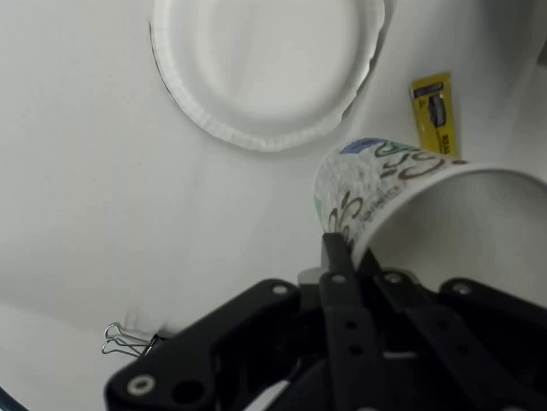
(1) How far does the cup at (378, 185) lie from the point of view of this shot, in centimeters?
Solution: About 16.2 centimeters.
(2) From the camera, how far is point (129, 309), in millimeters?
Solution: About 342 millimeters.
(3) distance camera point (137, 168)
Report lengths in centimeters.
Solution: About 30.1 centimeters.
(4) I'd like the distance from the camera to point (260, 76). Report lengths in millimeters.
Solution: About 255 millimeters.
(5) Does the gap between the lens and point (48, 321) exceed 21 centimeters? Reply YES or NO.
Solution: YES.
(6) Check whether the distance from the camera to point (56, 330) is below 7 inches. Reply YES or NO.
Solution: NO.
